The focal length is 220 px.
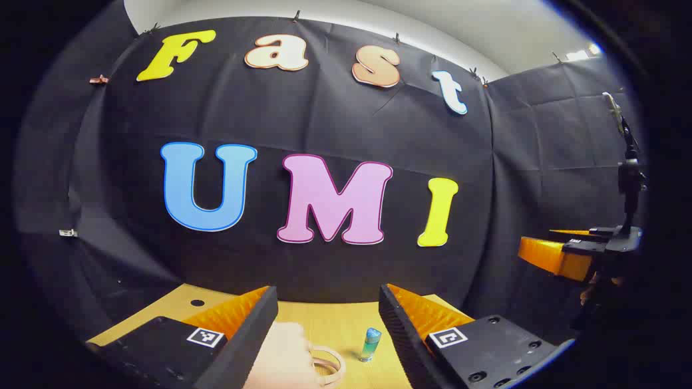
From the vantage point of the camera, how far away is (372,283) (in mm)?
727

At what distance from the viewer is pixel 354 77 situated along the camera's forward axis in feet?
2.10

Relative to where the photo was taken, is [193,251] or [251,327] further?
[193,251]

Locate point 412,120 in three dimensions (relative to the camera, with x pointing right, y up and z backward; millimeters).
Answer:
(243, 298, -691)

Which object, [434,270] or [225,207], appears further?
[434,270]

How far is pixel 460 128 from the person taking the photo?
2.397ft

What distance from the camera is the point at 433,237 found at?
746mm

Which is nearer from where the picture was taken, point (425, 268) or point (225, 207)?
point (225, 207)

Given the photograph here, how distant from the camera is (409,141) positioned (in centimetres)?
69.4

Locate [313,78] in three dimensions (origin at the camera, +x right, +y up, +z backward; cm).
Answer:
(-10.1, 43.9, -60.8)

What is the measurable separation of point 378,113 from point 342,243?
517 mm

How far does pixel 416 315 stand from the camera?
0.09 meters

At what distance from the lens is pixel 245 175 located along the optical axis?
59.7cm

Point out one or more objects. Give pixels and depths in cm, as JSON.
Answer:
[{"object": "table", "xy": [343, 329], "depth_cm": 55.5}]

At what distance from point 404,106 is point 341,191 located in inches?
16.30

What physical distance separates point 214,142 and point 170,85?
15.41 inches

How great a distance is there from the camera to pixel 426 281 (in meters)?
0.76

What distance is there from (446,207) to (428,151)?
250mm
